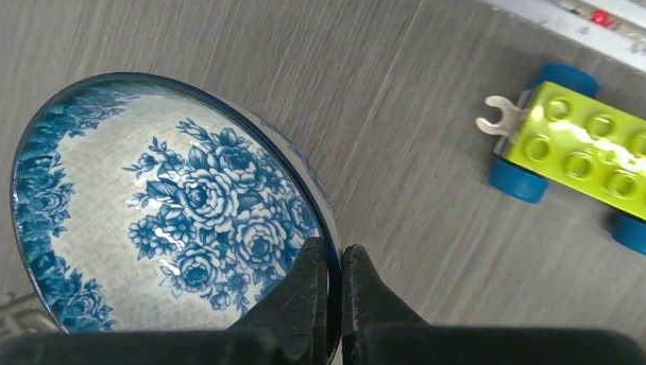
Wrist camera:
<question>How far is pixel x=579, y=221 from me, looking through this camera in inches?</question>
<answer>~8.8 in</answer>
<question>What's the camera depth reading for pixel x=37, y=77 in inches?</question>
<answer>~11.8 in</answer>
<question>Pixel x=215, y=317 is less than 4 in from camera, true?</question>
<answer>nope</answer>
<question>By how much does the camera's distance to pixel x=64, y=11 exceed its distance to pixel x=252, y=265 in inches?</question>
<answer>~4.6 in</answer>
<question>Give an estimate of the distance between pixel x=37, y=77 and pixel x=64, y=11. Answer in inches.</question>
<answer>~1.8 in</answer>
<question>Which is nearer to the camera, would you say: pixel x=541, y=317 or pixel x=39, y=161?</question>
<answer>pixel x=39, y=161</answer>
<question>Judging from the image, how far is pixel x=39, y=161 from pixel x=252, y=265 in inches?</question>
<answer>~3.2 in</answer>
